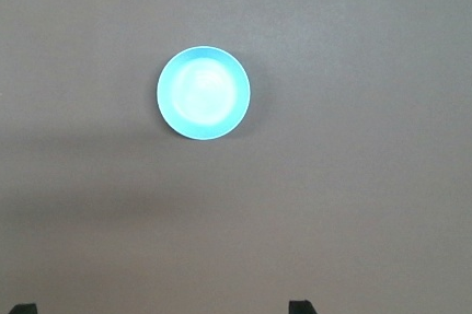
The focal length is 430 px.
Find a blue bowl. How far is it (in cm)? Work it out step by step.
Position in the image: (203, 82)
Opposite edges: (203, 46), (203, 139)
Span in pixels = 139 - 46 = 93 px
Real span ≈ 12.5 cm
Distance = focal length * real span / span in pixels = 430 * 12.5 / 93 = 57.8 cm
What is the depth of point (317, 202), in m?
0.613
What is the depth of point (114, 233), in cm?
63.0
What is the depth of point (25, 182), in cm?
62.2
